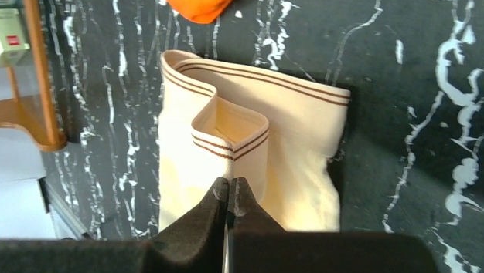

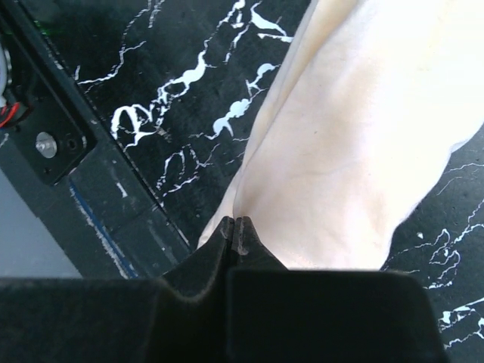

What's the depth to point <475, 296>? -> About 0.168 m
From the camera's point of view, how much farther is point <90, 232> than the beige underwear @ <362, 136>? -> About 0.135 m
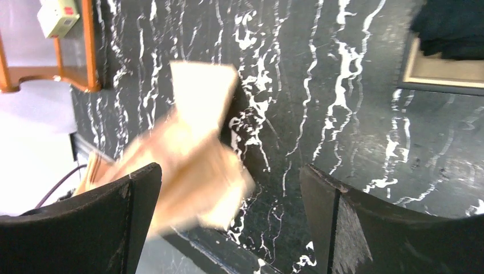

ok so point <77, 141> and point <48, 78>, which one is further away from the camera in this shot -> Point <77, 141>
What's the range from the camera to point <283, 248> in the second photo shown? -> About 0.167 m
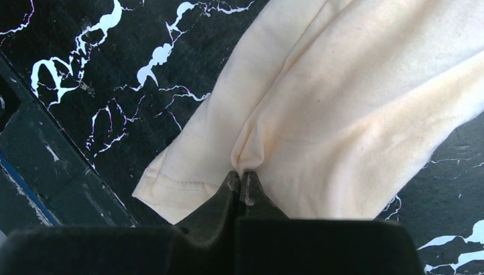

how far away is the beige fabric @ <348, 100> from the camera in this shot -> About 0.123 m
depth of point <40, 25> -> About 0.176 m
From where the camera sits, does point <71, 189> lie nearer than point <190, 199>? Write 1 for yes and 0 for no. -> 0
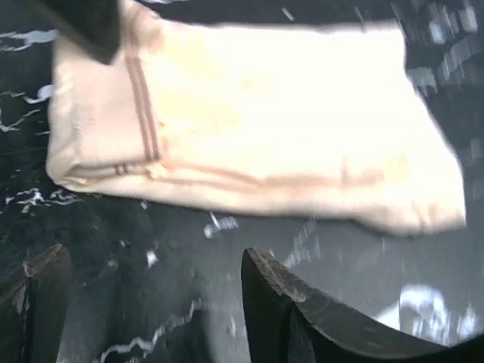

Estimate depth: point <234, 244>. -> About 0.218 m
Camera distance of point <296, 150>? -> About 0.222 m
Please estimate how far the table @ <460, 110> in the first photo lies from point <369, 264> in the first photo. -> About 0.136 m
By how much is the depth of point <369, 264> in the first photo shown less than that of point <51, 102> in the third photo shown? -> 0.641 m
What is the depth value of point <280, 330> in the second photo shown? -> About 0.030 m
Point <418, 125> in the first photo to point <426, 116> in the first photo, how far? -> About 0.005 m
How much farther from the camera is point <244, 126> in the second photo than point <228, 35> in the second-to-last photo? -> 0.049 m
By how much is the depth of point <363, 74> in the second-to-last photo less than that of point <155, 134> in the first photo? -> 0.208 m
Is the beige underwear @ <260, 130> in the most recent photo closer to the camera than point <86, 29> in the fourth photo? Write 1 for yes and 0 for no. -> 0
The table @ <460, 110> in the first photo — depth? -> About 0.139 m
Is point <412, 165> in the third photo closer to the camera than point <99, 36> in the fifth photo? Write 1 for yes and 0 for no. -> 0
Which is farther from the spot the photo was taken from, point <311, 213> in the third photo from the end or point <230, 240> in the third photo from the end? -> Point <230, 240> in the third photo from the end
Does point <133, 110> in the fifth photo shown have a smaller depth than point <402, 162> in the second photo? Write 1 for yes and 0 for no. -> 0
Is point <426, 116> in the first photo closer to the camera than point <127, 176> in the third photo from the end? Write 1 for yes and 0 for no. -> 0
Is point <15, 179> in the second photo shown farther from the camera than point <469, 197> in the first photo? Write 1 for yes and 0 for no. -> 1
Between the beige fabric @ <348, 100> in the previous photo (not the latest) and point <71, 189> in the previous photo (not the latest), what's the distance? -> About 0.196 m
